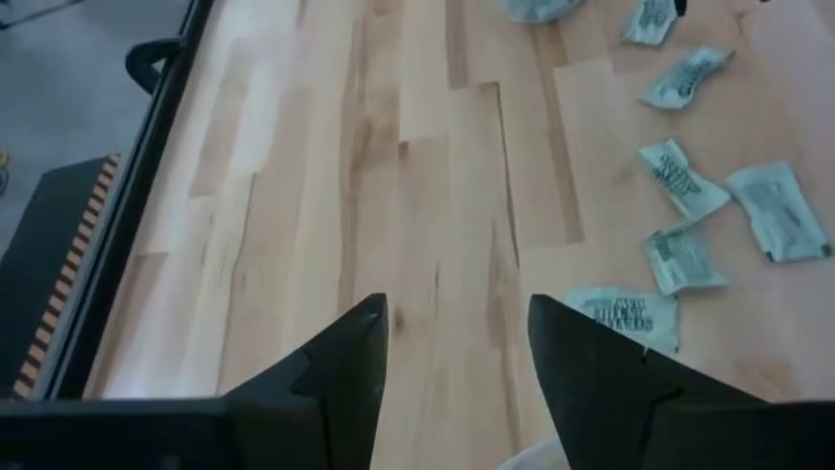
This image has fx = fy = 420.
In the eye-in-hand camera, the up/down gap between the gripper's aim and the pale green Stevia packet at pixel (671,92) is 2.1 inches up.
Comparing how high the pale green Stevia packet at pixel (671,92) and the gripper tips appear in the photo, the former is higher.
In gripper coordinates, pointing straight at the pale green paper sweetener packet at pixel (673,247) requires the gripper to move down.
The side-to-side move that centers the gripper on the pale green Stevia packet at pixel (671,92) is 6.5 inches to the right.
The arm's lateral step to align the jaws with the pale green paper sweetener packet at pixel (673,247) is 5.5 inches to the right.
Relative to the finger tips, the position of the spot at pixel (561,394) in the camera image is lower.
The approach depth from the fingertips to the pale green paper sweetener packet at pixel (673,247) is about 5.4 inches.
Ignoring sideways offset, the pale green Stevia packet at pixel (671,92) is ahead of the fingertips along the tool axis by 8.6 inches.
